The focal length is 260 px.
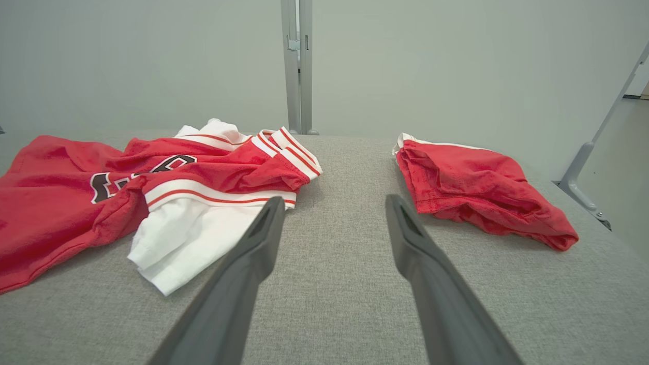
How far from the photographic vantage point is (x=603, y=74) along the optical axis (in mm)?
691

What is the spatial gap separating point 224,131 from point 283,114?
0.426 metres

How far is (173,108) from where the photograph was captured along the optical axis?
2.297 ft

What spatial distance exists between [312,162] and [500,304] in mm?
207

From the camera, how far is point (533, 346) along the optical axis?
0.174m

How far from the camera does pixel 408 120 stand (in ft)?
2.421

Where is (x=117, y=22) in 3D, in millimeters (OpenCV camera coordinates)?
(-486, -376, 571)

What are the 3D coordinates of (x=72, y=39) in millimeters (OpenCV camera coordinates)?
(-613, -348, 582)

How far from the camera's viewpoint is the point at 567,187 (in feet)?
3.042

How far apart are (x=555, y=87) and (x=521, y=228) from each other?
0.744 metres

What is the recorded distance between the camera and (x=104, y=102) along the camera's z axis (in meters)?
0.676

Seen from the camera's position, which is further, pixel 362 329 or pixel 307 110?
pixel 307 110

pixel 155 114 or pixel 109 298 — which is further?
pixel 155 114

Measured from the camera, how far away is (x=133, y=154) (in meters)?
0.282

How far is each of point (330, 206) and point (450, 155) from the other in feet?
0.547

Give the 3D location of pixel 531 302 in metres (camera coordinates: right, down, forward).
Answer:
(0.170, 0.098, 0.201)

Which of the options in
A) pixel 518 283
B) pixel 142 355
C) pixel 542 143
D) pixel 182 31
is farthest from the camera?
pixel 542 143

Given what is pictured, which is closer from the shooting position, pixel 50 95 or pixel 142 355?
pixel 142 355

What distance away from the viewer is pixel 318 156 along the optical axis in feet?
1.235

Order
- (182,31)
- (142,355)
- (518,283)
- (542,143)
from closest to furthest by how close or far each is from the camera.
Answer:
(142,355)
(518,283)
(182,31)
(542,143)

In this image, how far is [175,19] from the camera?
22.72 inches

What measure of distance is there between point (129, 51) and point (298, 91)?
1.398 ft

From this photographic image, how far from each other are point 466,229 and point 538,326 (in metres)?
0.100
